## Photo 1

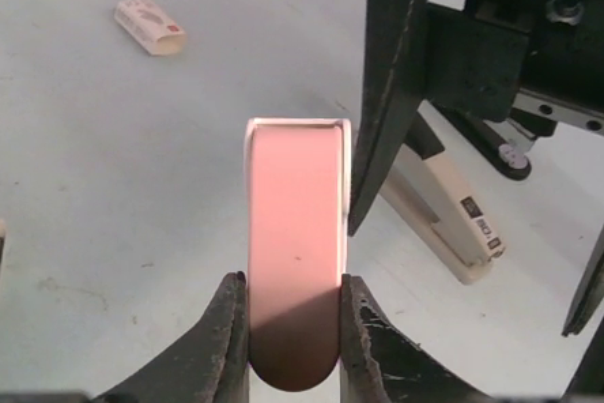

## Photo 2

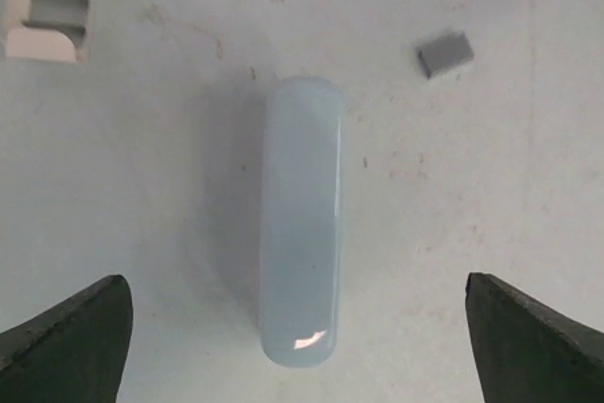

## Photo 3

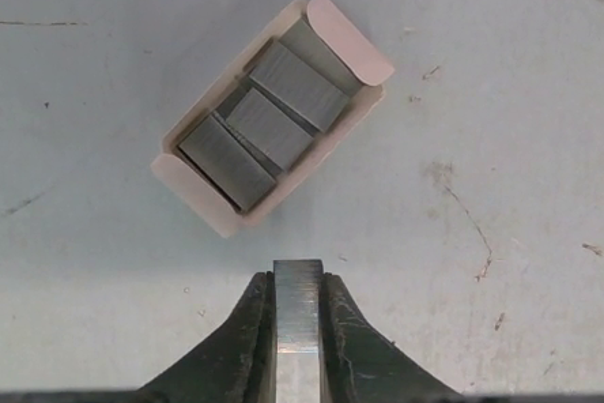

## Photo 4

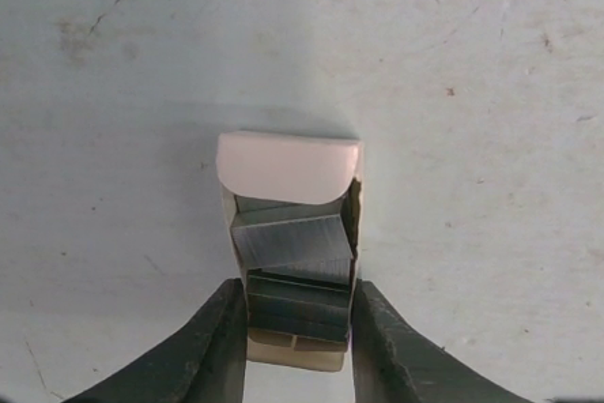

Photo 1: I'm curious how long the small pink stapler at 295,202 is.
Along its longest axis, the small pink stapler at 295,202 measures 2.5 inches.

